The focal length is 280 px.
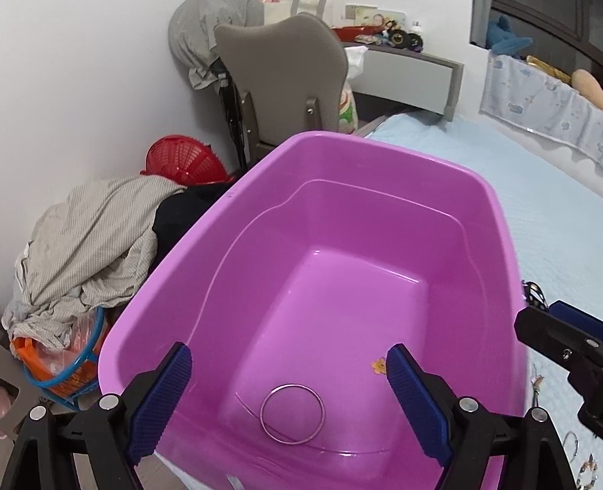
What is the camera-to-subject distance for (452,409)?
0.214ft

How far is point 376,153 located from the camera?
1.050 ft

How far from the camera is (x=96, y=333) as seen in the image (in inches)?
21.02

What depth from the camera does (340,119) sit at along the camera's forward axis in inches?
33.23

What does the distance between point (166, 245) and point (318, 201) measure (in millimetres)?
472

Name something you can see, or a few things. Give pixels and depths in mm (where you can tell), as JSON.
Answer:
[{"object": "grey chair", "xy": [284, 72], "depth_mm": 700}, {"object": "blue-and-orange basket", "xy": [64, 376], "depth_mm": 421}, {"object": "small orange charm", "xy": [377, 366], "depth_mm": 302}, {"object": "silver bangle", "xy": [291, 414]}, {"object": "purple plastic tub", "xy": [180, 312], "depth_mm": 187}, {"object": "red basket", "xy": [184, 160], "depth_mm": 887}]

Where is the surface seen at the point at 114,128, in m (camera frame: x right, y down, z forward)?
(-0.704, -0.467, 0.824)

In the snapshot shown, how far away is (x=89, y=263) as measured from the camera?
0.602m

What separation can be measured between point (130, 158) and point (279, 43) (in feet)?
2.426

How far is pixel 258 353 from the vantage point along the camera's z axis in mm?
314

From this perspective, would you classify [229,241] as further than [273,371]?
No

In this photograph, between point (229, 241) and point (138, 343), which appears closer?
point (138, 343)

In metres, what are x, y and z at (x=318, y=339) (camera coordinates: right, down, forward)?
(0.022, 0.116, 0.329)

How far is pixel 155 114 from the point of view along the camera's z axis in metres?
0.953

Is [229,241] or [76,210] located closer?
[229,241]

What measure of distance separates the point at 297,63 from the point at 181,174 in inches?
21.31

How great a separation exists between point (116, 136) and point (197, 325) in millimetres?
1024

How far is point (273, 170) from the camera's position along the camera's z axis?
280 millimetres
